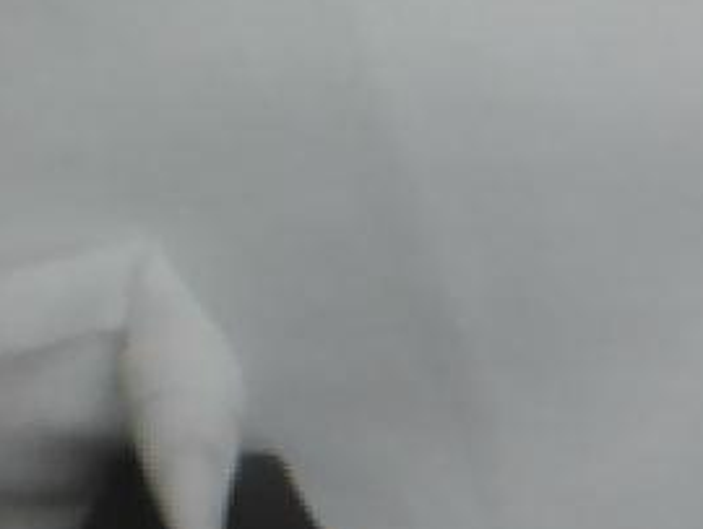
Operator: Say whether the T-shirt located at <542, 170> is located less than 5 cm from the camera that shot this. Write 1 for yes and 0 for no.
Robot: 0
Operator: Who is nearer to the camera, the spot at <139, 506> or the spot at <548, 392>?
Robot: The spot at <139, 506>.
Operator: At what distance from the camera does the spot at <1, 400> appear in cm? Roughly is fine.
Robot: 11 cm.
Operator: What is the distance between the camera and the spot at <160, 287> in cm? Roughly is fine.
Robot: 12 cm.
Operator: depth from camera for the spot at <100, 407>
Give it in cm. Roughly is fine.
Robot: 11 cm.
